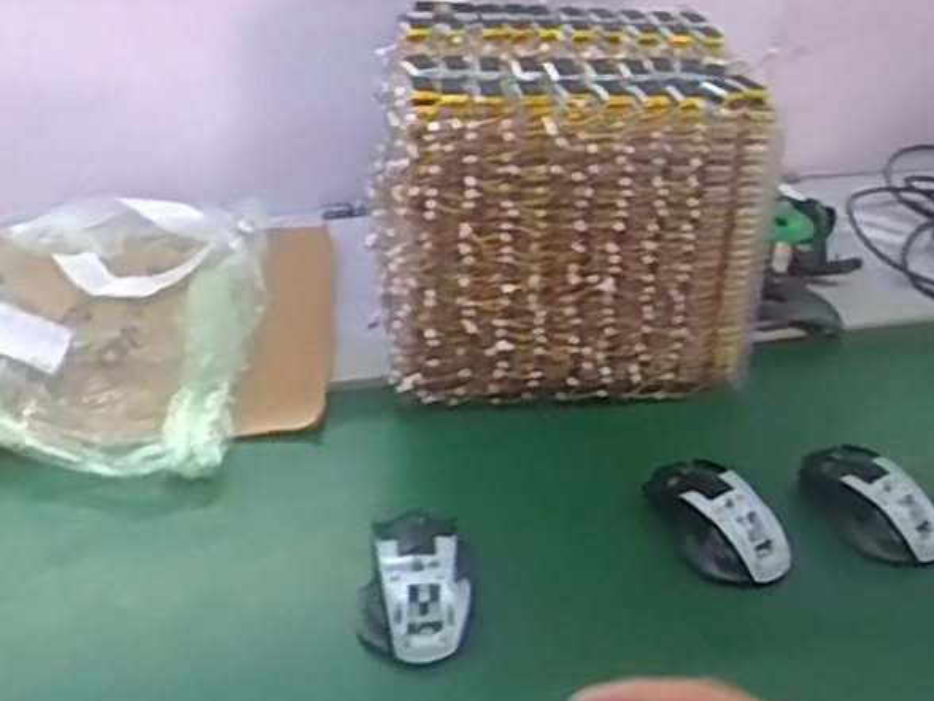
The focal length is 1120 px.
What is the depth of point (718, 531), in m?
0.77
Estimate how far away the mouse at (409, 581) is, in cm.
72.4
